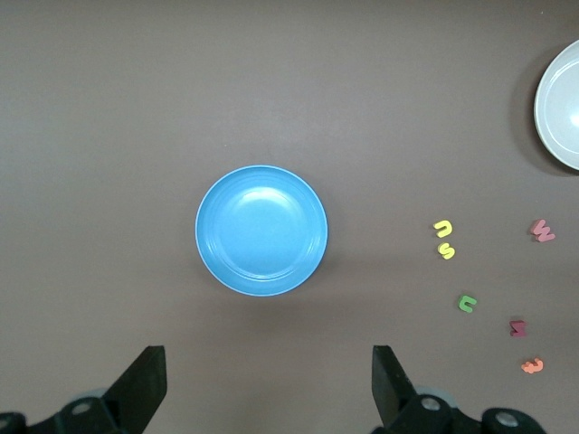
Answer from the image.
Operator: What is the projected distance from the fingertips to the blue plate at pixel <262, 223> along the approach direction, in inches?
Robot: 15.0 in.
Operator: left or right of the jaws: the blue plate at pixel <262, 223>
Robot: It's left for the blue plate at pixel <262, 223>.
